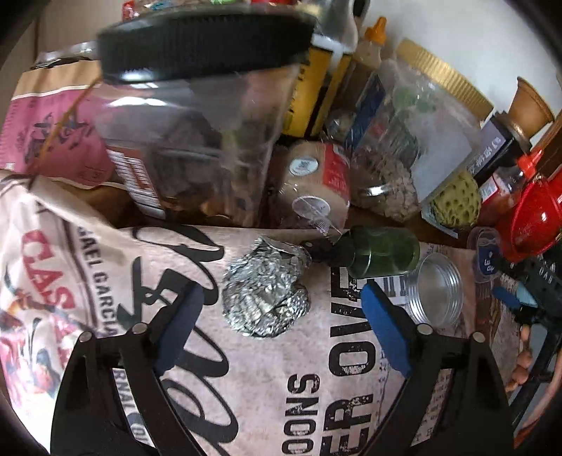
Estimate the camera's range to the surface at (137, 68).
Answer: 3.8 cm
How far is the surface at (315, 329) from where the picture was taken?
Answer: 13.5 cm
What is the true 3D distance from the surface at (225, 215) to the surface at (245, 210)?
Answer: 1.2 cm
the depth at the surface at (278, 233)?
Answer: 13.3 cm
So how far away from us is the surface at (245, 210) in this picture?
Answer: 12.2 cm
